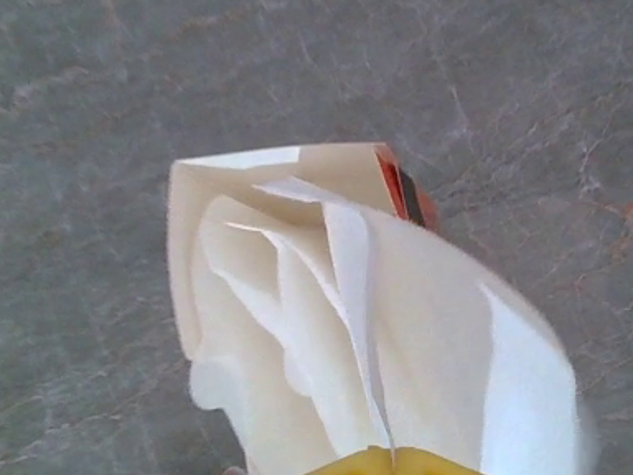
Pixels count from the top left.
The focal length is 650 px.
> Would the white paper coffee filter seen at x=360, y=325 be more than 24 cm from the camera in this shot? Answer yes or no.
No.
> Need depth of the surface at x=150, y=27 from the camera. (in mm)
315 mm.
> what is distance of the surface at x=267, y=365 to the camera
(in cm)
16.5 cm.
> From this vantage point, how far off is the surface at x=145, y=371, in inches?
11.4 in.
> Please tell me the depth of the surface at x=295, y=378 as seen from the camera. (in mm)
160 mm.
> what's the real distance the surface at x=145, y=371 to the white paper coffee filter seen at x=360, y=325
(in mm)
181 mm.
